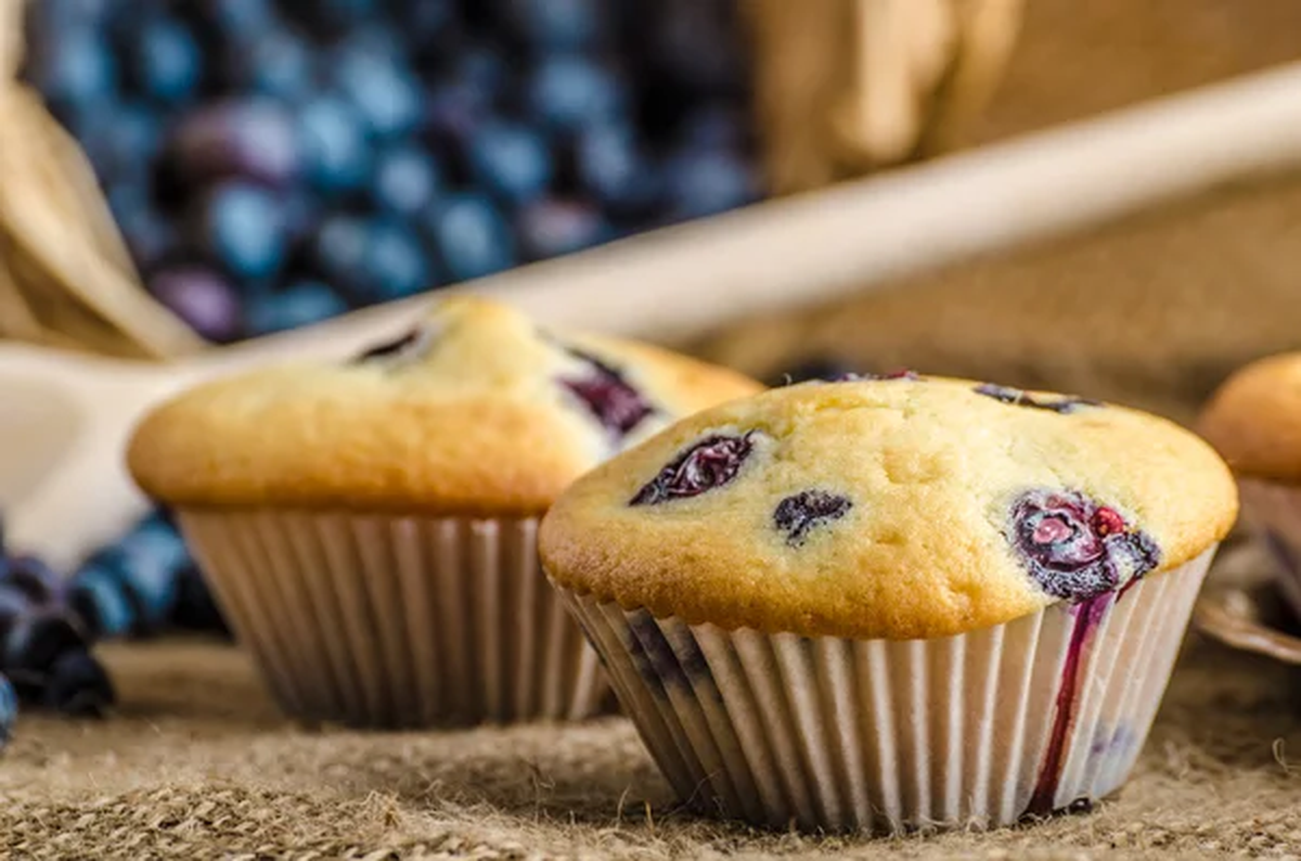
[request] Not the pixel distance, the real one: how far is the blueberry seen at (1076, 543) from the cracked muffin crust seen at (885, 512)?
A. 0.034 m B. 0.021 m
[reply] B. 0.021 m
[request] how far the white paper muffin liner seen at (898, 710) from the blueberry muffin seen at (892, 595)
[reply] 0.017 m
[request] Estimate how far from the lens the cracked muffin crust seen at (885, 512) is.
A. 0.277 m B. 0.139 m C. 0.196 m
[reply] A. 0.277 m
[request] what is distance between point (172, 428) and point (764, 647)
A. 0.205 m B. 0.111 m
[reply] B. 0.111 m
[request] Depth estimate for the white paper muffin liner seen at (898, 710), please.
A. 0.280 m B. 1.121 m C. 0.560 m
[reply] A. 0.280 m
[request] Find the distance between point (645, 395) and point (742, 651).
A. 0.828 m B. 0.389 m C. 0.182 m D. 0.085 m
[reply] D. 0.085 m
